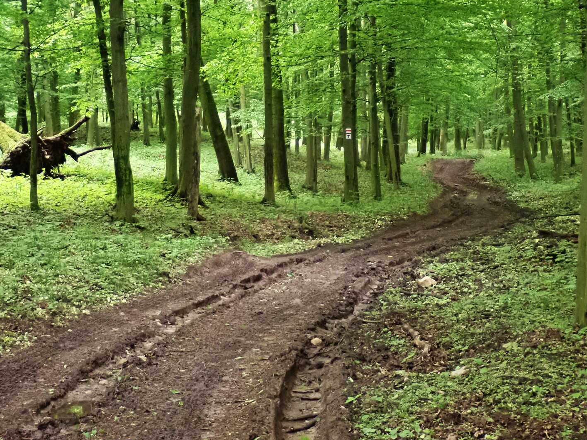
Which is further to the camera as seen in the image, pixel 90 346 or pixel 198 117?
pixel 198 117

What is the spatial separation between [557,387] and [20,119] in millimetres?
30287

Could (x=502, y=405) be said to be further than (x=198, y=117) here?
No

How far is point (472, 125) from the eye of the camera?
46328 millimetres

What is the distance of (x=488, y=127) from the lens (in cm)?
4860

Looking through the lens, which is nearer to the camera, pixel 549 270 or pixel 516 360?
pixel 516 360

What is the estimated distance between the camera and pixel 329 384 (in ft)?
21.8

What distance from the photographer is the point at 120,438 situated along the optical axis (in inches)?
209

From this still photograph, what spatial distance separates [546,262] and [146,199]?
1131 cm

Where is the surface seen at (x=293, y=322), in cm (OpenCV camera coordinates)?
(0, 164, 864)

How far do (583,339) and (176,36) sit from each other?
54.6 feet

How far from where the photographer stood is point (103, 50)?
568 inches

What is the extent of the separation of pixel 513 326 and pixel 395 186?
61.5 feet

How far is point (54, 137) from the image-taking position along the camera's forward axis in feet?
61.5

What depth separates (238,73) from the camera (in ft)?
61.2

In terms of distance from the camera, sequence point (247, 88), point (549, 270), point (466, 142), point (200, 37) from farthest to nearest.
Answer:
point (466, 142), point (247, 88), point (200, 37), point (549, 270)

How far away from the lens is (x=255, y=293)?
33.7ft

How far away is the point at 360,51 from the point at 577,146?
24.9 m

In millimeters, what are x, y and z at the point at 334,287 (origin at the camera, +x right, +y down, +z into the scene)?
(801, 1326, 10569)

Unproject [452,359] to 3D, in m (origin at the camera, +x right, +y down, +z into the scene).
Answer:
(2.01, 1.75, 6.83)

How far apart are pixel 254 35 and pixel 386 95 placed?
8006mm

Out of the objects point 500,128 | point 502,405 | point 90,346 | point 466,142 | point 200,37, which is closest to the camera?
point 502,405

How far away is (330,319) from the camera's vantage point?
351 inches
